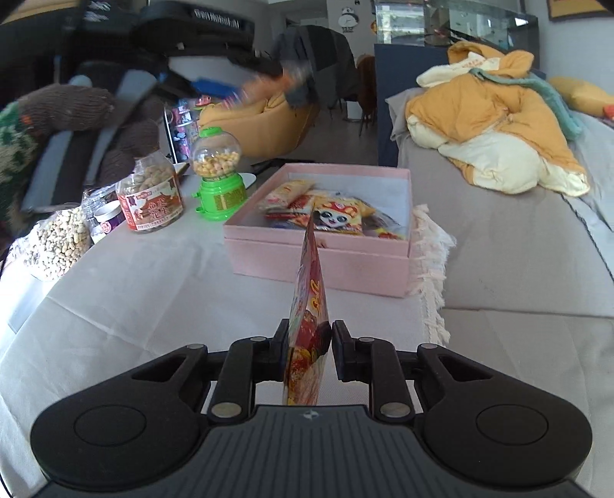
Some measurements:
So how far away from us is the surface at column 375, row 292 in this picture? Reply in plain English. The surface at column 375, row 292 has a depth from the camera of 0.285 m.
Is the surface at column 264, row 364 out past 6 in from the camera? No
